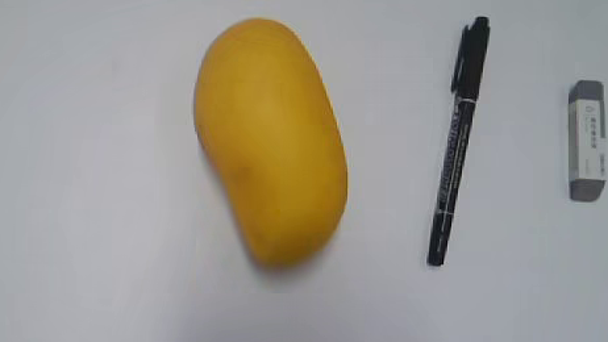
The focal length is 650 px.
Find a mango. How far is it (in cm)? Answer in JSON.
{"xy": [267, 128], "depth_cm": 28.3}
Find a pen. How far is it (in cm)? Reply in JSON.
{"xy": [474, 38], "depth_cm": 35.2}
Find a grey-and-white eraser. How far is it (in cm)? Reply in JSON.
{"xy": [586, 108], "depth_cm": 35.4}
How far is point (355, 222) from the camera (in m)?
0.34
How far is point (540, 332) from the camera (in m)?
0.35
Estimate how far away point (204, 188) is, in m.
0.33
